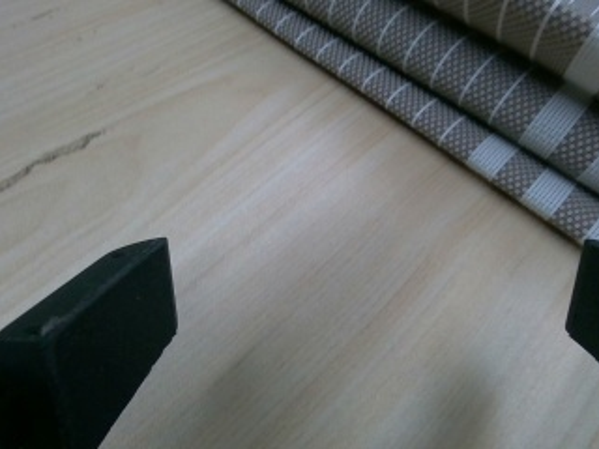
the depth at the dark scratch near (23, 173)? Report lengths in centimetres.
Approximately 15.2 centimetres
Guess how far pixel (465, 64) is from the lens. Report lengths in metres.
Approximately 0.140 metres
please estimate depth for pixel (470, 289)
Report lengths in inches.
Approximately 5.0 inches
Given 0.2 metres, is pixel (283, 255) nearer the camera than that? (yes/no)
Yes
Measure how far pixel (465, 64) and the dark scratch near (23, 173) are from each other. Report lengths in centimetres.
Approximately 16.2 centimetres
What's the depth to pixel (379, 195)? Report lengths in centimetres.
Approximately 14.6 centimetres
